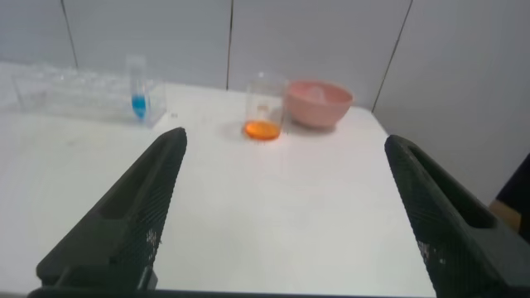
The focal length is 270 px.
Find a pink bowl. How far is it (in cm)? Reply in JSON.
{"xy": [323, 93], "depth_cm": 63.2}
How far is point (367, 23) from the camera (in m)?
0.626
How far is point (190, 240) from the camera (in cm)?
29.9
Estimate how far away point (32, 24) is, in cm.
65.8
